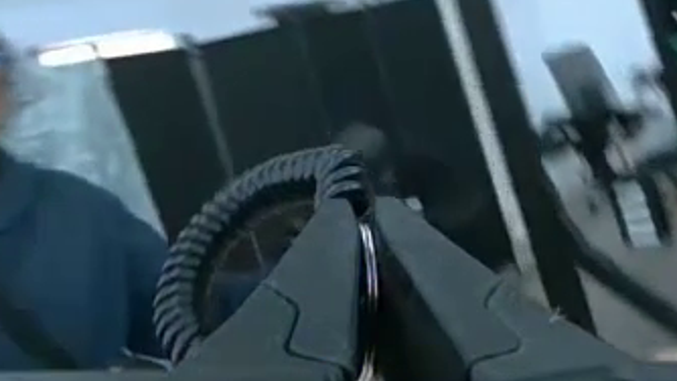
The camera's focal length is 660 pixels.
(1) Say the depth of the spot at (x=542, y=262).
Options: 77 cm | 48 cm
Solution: 77 cm
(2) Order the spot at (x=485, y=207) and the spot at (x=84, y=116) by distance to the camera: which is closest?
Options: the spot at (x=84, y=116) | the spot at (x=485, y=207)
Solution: the spot at (x=84, y=116)
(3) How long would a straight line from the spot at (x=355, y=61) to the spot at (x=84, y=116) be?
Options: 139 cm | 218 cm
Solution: 139 cm
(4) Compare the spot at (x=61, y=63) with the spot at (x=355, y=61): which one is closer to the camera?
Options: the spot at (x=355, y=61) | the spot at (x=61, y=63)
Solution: the spot at (x=61, y=63)
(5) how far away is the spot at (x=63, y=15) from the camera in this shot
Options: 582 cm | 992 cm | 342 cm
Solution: 342 cm
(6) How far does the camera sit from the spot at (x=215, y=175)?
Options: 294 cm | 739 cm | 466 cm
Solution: 294 cm
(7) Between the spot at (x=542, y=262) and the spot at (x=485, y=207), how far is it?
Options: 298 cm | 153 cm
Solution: 298 cm
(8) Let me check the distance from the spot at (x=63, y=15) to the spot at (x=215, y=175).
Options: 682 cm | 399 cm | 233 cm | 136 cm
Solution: 136 cm
